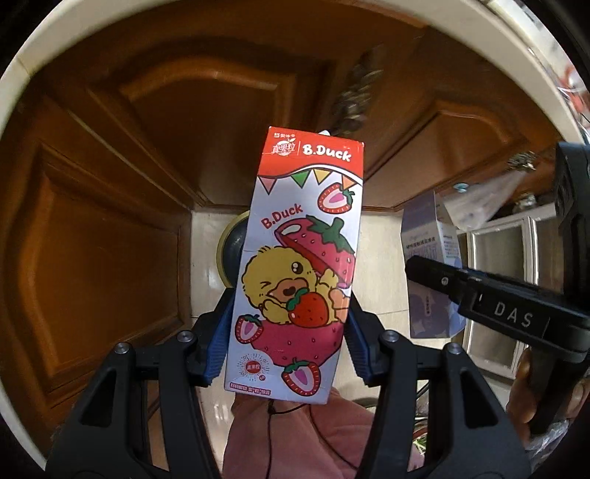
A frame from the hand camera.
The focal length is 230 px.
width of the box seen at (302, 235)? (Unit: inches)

around 2.0 in

